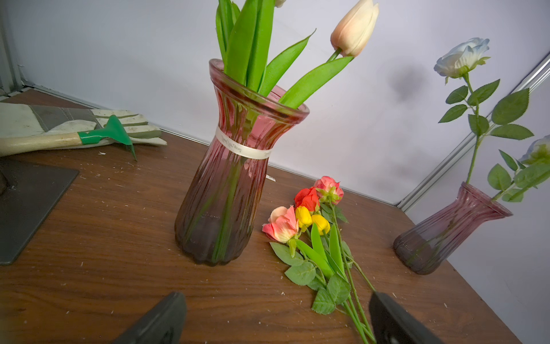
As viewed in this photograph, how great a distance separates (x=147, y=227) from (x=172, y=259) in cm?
5.8

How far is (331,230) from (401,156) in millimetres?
505

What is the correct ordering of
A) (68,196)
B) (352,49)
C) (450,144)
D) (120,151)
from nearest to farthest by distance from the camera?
1. (352,49)
2. (68,196)
3. (120,151)
4. (450,144)

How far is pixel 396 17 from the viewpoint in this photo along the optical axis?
438 millimetres

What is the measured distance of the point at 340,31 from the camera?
0.180 metres

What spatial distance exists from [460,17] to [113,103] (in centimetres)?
83.8

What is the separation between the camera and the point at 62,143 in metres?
0.279

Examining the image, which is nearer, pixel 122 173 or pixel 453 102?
pixel 122 173

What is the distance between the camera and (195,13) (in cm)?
37.6

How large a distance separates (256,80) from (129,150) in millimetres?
318

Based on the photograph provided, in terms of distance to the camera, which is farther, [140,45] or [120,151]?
[140,45]

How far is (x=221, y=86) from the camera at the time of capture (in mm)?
156

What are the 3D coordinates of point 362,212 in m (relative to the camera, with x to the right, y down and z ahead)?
(0.275, 0.076, 0.612)

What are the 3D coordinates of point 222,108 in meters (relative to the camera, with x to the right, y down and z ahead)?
(-0.048, -0.066, 0.175)

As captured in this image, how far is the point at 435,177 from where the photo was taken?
765mm

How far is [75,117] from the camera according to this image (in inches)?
13.69

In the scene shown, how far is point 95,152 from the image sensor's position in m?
0.322

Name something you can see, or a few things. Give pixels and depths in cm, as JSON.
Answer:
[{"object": "plain vase", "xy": [446, 229], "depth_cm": 43.8}]
